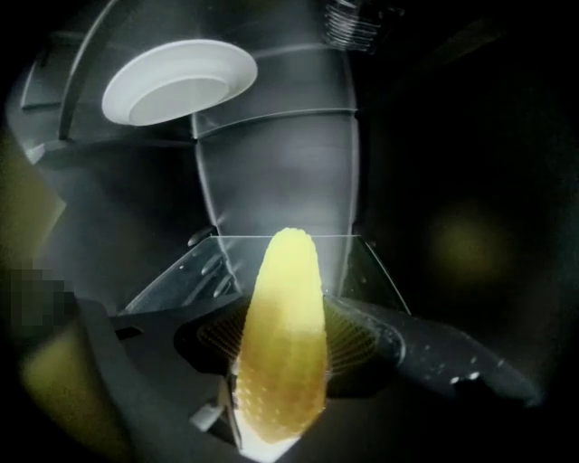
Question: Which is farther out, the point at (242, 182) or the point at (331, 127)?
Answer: The point at (242, 182).

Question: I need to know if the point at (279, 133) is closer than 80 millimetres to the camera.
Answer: No.

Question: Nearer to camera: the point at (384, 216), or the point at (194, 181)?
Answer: The point at (384, 216).

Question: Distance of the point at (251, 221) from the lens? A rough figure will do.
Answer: 274 millimetres.

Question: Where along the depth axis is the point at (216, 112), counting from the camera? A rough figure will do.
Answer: 191 millimetres.

